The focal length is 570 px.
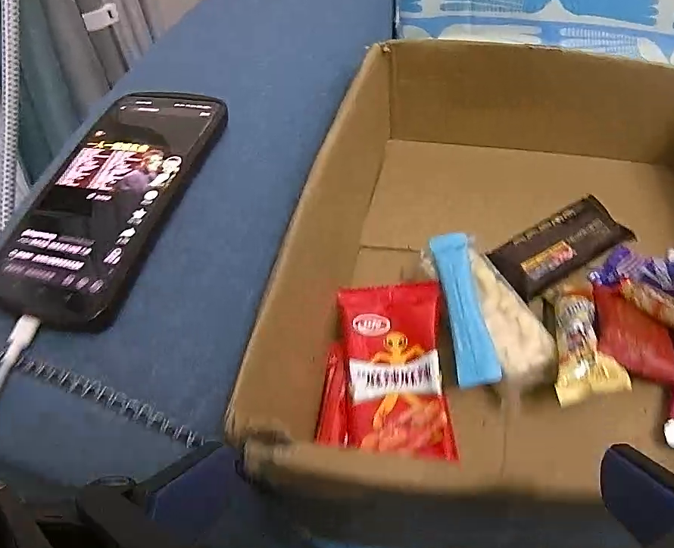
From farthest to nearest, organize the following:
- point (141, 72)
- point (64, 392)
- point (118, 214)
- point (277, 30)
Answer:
point (277, 30) → point (141, 72) → point (118, 214) → point (64, 392)

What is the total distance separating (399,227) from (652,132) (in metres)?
0.234

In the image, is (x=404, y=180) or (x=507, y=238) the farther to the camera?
(x=404, y=180)

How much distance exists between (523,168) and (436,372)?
224 millimetres

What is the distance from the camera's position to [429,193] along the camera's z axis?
1.465ft

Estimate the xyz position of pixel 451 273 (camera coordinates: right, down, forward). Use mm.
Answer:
(71, -1, 344)

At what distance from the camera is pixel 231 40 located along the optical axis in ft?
1.327

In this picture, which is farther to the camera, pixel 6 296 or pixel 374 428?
pixel 374 428

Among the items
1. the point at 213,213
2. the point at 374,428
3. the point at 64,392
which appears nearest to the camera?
the point at 64,392

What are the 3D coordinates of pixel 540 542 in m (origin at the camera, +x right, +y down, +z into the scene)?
(0.095, 0.129, 0.235)

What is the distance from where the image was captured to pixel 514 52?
15.96 inches

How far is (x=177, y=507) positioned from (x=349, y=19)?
0.467 metres

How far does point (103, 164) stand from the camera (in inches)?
11.14

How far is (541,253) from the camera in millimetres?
368

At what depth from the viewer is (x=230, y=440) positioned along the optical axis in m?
0.219

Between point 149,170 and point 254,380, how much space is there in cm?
12.3

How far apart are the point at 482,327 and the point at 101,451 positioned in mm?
214

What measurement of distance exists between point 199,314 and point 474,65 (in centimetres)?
30.6

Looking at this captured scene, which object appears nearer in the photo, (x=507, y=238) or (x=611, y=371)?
(x=611, y=371)

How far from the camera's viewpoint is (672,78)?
1.219 feet

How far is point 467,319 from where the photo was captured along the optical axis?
12.54 inches

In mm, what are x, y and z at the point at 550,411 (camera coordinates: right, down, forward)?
(124, 80, 305)

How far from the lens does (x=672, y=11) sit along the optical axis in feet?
1.866
